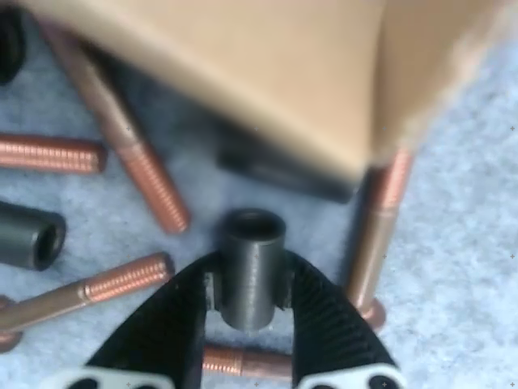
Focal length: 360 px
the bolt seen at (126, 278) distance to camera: 104 mm
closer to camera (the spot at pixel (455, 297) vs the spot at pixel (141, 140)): the spot at pixel (141, 140)
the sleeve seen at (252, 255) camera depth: 93 mm
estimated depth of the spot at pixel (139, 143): 85 mm
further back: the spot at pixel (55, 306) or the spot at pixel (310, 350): the spot at pixel (55, 306)
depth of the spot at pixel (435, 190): 88 mm
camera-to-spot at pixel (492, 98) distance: 76 mm
